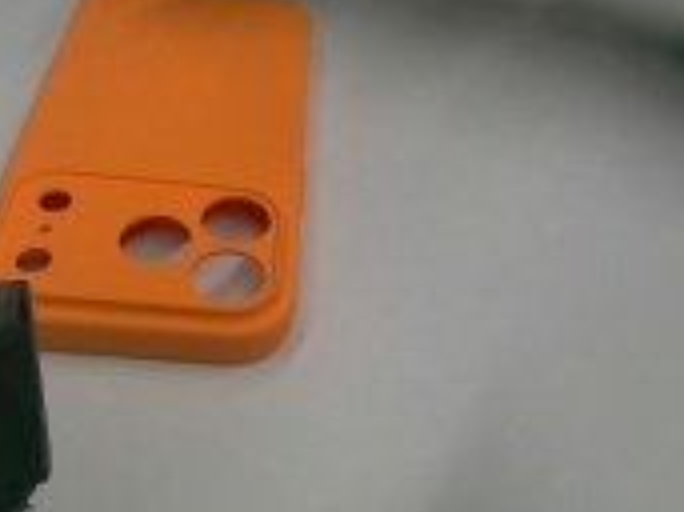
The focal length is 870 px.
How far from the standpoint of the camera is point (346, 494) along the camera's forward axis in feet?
0.606

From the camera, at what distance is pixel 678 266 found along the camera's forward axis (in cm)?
24.6

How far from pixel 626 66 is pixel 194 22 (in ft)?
0.516

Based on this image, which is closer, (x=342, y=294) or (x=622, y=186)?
(x=342, y=294)

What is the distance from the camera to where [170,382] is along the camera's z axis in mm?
199

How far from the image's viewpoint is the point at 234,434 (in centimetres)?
19.1

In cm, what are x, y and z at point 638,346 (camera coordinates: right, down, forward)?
(7.8, 2.4, 22.3)

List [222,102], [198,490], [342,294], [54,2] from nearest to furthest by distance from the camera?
[198,490] → [342,294] → [222,102] → [54,2]

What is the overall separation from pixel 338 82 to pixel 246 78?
3.7 cm

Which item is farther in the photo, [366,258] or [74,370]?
[366,258]

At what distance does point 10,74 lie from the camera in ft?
0.886

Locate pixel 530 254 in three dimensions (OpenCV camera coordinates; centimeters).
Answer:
(5.3, -0.1, 24.2)

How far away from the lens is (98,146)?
0.233 metres

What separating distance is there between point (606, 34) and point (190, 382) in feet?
0.732

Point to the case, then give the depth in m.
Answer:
(166, 170), 0.231 m

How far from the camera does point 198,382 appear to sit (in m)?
0.200

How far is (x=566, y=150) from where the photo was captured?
0.279 m

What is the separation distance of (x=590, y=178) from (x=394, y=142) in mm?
63
